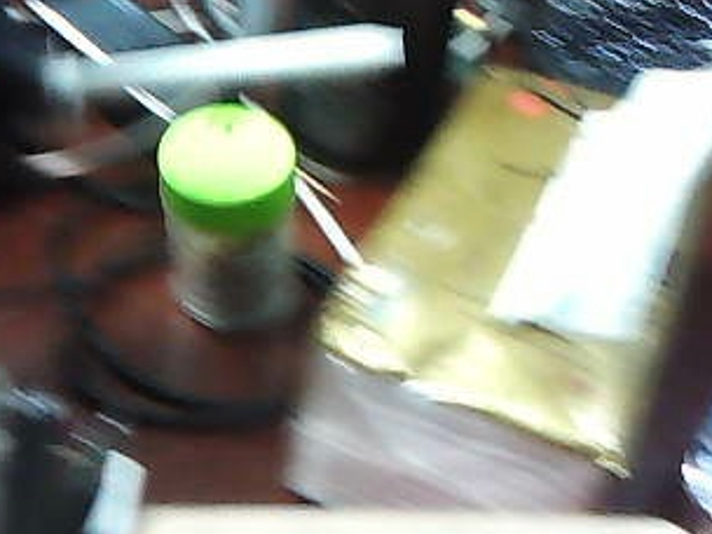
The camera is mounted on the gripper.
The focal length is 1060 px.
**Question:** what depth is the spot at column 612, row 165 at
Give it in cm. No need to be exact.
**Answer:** 36

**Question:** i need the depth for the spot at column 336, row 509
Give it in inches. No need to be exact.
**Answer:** 15

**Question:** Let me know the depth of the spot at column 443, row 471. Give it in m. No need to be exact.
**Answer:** 0.34

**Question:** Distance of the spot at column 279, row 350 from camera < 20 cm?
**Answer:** No

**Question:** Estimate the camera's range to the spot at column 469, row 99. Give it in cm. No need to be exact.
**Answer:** 43

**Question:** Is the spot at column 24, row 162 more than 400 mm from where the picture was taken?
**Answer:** Yes

